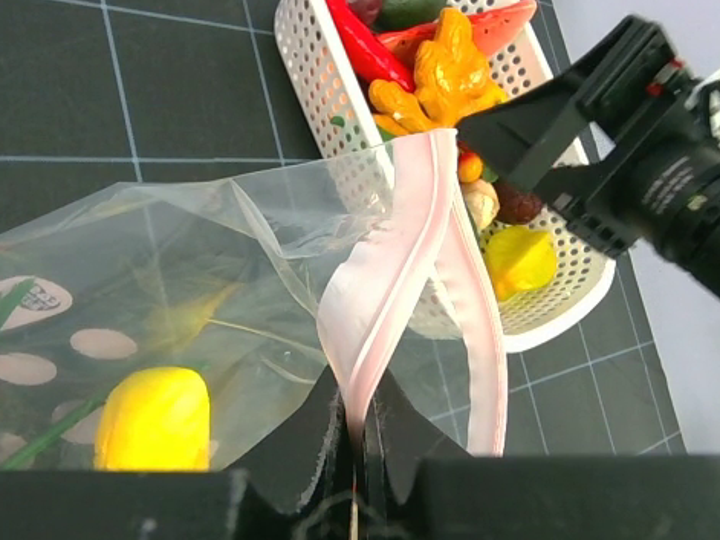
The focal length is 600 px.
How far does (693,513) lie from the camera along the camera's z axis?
1.24 inches

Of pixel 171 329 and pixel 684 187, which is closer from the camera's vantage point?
pixel 684 187

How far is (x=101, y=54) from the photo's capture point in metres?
0.395

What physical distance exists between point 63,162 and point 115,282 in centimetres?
9.0

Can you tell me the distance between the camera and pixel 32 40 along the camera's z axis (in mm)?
371

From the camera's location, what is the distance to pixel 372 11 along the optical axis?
47.5 cm

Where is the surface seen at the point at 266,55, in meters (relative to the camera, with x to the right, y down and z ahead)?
(-0.072, -0.165, 0.474)

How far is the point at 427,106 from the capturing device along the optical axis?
0.476 meters

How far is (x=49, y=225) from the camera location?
0.340m

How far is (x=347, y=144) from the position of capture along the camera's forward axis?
0.416 metres

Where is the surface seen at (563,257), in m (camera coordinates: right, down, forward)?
(0.173, -0.010, 0.509)

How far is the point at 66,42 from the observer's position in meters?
0.383

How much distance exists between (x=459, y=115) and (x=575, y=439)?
0.324 meters

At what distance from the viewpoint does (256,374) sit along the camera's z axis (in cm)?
31.8

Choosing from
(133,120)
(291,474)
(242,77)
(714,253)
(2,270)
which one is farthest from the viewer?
(242,77)

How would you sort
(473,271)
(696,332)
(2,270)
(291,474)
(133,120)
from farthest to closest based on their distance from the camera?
(696,332)
(133,120)
(2,270)
(473,271)
(291,474)

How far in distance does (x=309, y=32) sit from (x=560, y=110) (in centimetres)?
19.6

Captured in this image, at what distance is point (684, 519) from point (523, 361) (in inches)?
21.29

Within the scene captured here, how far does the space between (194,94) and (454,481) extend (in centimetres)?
43.2

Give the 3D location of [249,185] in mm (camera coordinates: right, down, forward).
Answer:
(-73, -56, 406)

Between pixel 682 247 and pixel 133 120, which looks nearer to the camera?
pixel 682 247

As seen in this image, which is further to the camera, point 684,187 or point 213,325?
point 213,325

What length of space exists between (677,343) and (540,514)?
2.558 feet
